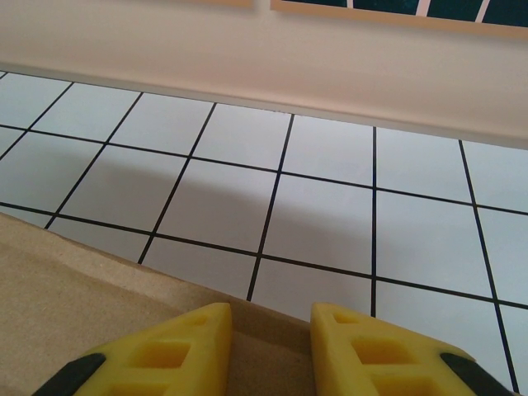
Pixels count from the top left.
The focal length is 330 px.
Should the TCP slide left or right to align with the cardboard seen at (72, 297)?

left

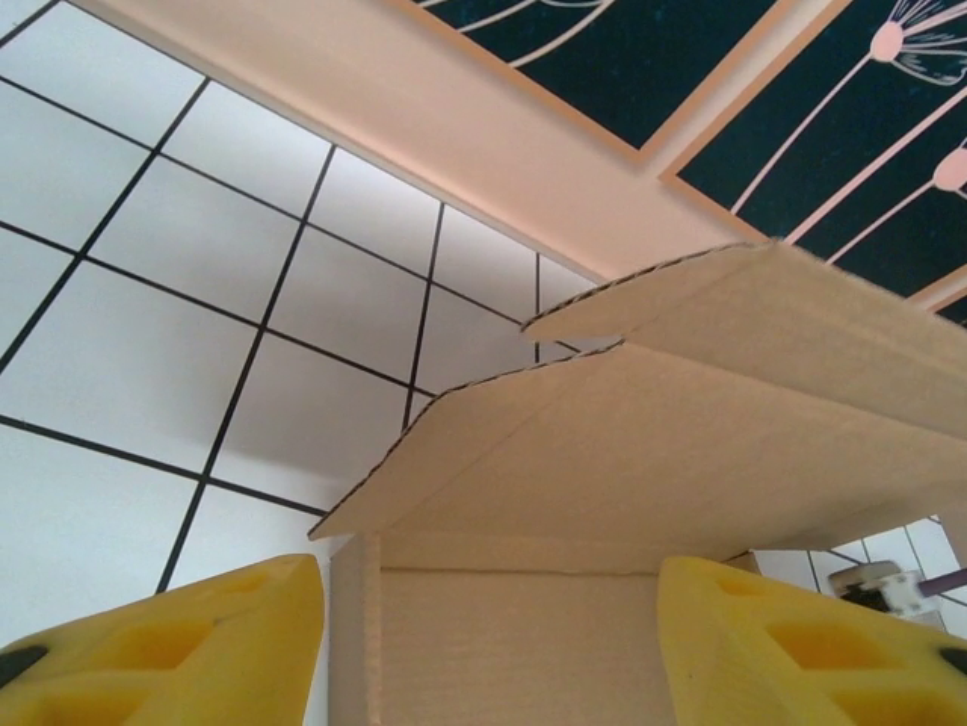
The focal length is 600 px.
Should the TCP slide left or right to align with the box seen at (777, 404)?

right

